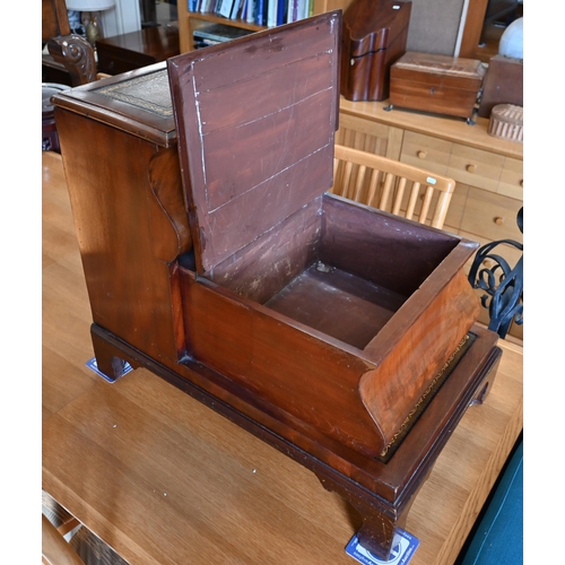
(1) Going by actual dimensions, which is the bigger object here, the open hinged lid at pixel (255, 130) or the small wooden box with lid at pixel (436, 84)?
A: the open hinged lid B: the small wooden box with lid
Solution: A
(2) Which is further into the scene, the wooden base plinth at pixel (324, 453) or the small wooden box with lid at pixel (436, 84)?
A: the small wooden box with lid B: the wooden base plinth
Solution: A
